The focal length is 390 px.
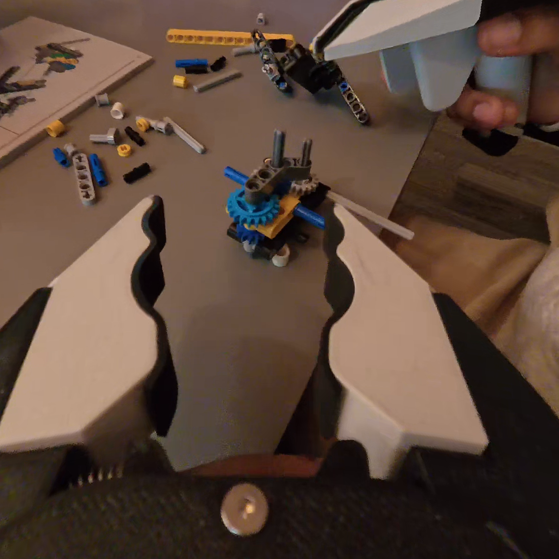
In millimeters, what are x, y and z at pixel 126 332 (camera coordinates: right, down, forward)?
(-31, 10, 80)

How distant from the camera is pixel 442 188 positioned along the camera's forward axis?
1235 mm

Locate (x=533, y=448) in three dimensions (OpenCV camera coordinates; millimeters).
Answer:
(39, 25, 67)

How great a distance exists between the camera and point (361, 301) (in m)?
0.091

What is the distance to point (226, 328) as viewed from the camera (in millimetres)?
168

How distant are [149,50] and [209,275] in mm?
216

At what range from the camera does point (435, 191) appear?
1.228 metres

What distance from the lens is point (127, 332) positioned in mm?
79

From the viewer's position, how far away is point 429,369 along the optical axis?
3.04 inches

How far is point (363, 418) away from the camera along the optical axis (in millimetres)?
72

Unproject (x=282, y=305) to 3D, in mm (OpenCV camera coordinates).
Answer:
(0, 10, 176)

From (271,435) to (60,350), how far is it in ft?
0.302

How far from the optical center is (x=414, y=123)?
0.258 metres

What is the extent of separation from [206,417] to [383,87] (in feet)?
0.827

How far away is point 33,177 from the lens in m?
0.204
